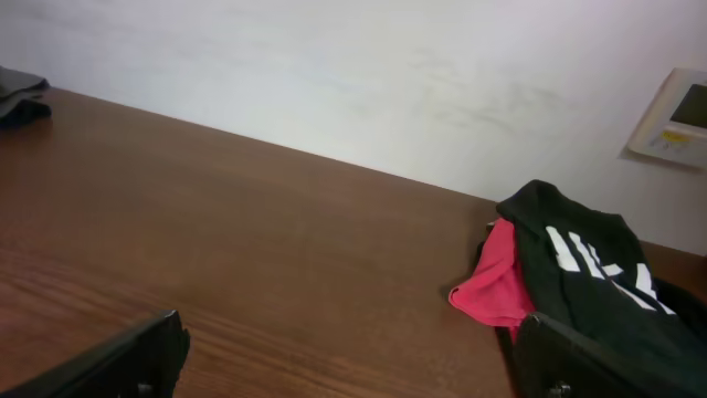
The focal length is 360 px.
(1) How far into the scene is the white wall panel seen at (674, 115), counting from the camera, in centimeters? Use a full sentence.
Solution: The distance from the camera to the white wall panel seen at (674, 115) is 50.2 centimeters.
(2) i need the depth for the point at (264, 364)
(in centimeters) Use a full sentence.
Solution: The point at (264, 364) lies at roughly 26.9 centimeters from the camera.
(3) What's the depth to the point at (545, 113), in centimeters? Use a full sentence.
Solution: The point at (545, 113) sits 54.3 centimeters from the camera.
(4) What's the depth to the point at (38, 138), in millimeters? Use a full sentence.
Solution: The distance from the camera to the point at (38, 138) is 491 millimeters.
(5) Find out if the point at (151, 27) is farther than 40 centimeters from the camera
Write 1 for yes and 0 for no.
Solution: 1
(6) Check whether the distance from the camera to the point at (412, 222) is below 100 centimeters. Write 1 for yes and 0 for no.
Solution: 1
